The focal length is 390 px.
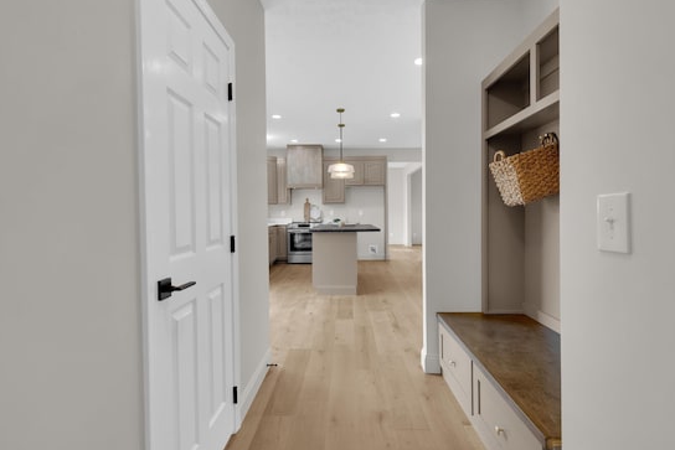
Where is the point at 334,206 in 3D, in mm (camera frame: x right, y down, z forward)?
(-69, -449, 9146)

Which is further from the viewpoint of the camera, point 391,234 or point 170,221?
point 391,234

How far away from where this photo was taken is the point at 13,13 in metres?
0.73

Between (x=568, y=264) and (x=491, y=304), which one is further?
(x=491, y=304)

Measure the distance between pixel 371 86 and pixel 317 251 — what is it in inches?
93.5

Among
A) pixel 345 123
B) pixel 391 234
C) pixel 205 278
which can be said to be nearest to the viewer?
pixel 205 278

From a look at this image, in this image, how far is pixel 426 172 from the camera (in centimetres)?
276

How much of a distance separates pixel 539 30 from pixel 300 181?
7.03 metres

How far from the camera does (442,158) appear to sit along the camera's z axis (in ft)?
9.08

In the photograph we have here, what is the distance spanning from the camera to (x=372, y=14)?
302 centimetres

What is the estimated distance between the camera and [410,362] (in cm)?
299

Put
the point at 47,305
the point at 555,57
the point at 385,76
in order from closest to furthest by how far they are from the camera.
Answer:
the point at 47,305 → the point at 555,57 → the point at 385,76

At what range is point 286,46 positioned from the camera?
3613 mm

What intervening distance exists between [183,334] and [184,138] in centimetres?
75

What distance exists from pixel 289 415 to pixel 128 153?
1.74 metres

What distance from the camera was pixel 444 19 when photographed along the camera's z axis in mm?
2775

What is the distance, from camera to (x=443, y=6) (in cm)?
278

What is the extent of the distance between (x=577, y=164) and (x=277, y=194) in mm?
8251

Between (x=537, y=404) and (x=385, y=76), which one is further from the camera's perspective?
(x=385, y=76)

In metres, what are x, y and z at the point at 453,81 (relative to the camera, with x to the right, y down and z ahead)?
(0.84, -1.04, 2.76)

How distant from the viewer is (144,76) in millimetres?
1176

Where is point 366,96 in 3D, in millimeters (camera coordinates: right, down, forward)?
(395, -1743, 5177)

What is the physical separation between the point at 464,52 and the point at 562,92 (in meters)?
2.14
